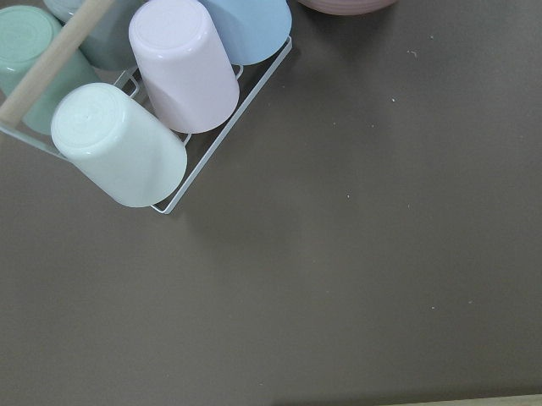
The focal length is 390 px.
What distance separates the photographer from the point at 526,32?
406 millimetres

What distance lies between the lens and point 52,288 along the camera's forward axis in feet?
1.357

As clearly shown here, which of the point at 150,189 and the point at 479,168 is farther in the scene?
the point at 479,168

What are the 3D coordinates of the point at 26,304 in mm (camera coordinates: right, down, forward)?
(-258, 105, 414)

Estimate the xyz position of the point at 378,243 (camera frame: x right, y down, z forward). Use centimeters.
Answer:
(10.7, 3.8, 39.2)

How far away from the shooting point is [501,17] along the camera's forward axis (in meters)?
0.410

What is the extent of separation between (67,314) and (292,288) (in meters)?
0.236

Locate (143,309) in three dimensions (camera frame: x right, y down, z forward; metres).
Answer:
(-0.131, 0.106, 0.403)

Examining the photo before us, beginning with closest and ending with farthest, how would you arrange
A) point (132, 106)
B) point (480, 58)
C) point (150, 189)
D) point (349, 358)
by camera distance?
point (132, 106)
point (150, 189)
point (349, 358)
point (480, 58)

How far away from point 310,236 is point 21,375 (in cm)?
33.1

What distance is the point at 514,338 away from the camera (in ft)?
1.212

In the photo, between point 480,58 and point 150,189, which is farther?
point 480,58

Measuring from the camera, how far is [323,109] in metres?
0.414

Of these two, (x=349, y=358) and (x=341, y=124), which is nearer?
(x=349, y=358)

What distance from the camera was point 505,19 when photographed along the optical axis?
0.409 metres

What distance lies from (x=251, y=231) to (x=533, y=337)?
11.28 inches

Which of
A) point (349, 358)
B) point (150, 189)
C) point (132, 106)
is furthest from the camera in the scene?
point (349, 358)

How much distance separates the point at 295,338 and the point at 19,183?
0.342 meters

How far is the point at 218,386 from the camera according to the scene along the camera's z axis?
1.269ft

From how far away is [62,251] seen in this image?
1.371 feet

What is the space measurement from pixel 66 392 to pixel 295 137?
35.1 centimetres

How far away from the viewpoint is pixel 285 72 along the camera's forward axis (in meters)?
0.422

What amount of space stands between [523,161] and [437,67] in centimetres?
12.8
